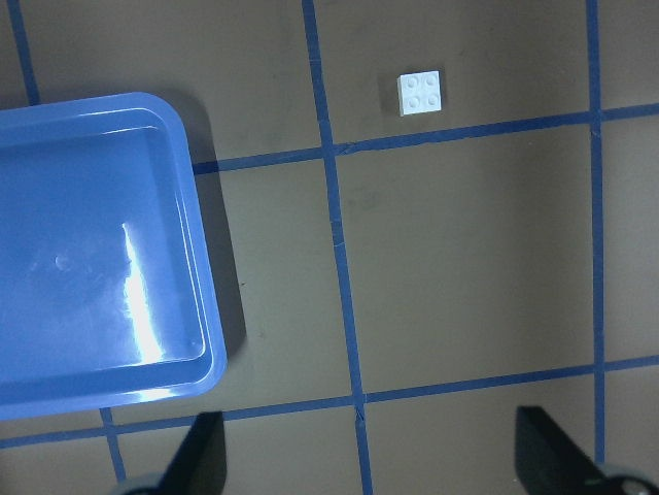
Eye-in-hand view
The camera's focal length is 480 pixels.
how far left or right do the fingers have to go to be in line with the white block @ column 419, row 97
6.0 cm to the right
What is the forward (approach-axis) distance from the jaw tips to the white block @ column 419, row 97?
25.2 cm
